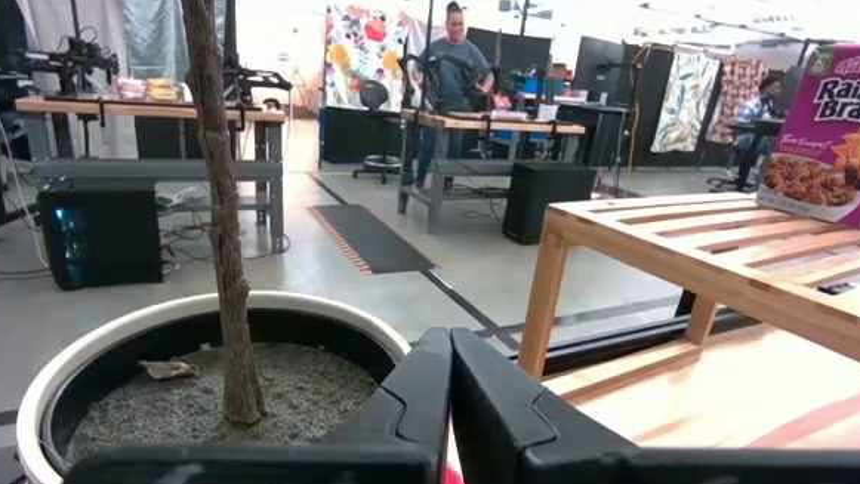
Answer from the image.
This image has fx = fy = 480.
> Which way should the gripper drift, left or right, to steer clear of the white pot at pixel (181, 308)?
Right
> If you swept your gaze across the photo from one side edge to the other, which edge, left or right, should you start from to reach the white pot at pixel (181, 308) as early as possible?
Left
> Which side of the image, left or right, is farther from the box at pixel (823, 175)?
Left
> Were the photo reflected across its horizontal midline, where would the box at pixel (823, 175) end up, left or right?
Right
